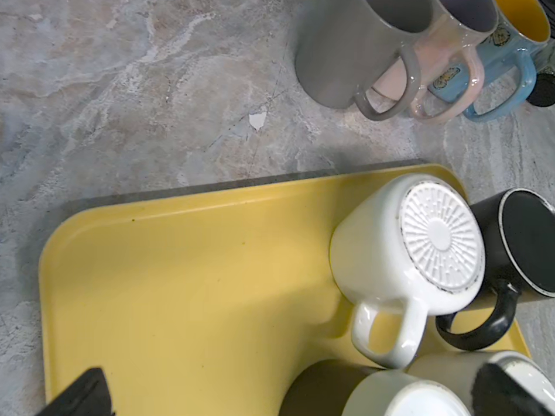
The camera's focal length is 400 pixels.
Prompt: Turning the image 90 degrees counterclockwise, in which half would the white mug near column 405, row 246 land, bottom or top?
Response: top

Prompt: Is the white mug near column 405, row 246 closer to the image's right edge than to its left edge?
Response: yes

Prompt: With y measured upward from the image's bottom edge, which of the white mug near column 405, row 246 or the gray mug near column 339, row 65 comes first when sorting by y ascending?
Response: the white mug

